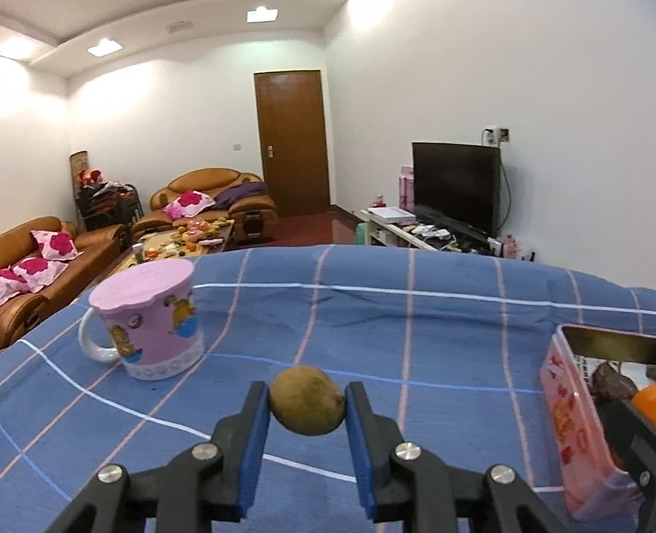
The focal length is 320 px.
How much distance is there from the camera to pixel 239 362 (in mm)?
262

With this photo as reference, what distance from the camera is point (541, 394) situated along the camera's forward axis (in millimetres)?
203

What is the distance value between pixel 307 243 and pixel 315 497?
314.2cm

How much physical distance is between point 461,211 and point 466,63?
93.9 cm

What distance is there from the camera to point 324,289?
1.022ft

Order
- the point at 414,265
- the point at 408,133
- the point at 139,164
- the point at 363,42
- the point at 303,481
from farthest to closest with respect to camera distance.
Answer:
1. the point at 139,164
2. the point at 363,42
3. the point at 408,133
4. the point at 414,265
5. the point at 303,481

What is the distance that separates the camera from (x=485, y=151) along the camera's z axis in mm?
1366

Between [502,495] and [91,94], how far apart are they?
5129 mm

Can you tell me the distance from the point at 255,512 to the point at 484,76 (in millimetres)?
1981

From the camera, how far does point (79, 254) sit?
2.308m

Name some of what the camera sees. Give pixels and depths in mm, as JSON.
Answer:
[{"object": "pink mug", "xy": [149, 331], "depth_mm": 224}, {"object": "brown fruit", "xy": [307, 401], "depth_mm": 102}, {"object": "blue checked cloth", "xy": [367, 320], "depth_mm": 288}]

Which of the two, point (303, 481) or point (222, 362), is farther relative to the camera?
point (222, 362)

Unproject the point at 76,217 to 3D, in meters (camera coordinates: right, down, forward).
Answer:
(-3.312, -0.794, 3.264)

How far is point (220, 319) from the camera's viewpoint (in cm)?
32.2

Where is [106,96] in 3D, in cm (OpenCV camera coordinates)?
(-292.1, -250.3, 314.1)

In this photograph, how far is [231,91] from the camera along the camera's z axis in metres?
3.662

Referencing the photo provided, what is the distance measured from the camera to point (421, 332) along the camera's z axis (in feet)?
0.889

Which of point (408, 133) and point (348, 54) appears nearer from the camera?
point (408, 133)
